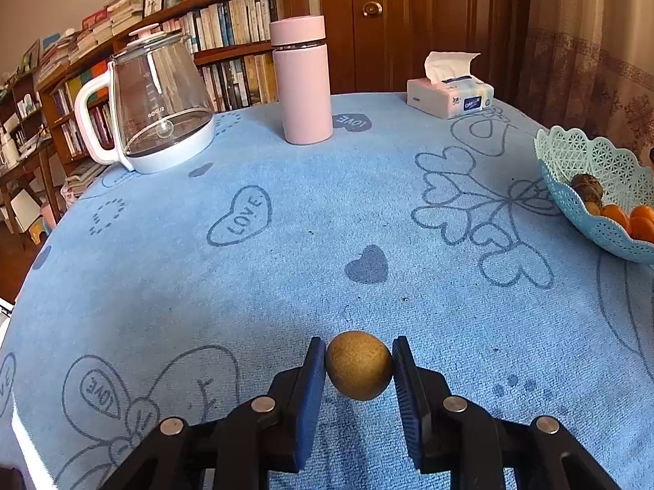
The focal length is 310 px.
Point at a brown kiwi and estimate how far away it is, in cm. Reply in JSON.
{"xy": [358, 371], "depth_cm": 11.0}
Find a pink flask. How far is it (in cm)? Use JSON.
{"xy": [302, 79], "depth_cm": 30.3}
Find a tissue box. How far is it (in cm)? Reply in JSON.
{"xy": [450, 97], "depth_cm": 39.3}
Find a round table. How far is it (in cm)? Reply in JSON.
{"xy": [312, 237], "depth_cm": 23.9}
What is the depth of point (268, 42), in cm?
83.3
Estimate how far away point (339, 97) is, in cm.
49.0
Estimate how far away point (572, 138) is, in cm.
28.9
